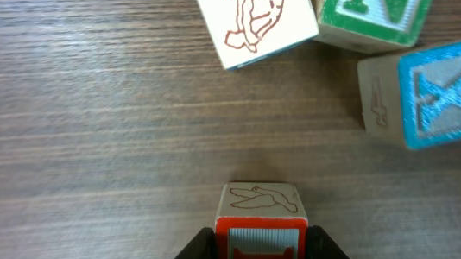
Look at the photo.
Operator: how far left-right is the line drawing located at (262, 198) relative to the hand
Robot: Right 0.1 cm
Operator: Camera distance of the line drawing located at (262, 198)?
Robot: 10.4 cm
